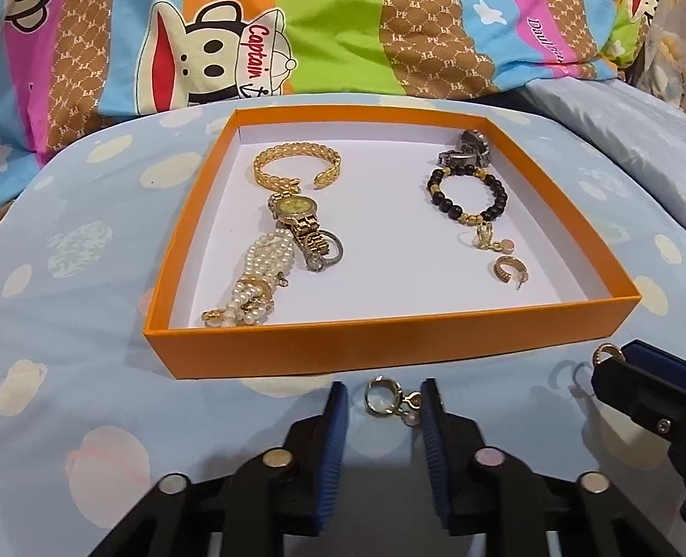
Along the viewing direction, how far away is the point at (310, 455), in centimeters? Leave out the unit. 7.9
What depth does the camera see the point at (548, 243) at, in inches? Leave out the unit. 7.5
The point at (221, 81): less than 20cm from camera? no
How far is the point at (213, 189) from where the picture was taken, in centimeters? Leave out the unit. 19.3
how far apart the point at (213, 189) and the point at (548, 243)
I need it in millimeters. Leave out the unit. 204
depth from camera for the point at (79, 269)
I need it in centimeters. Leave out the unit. 16.7
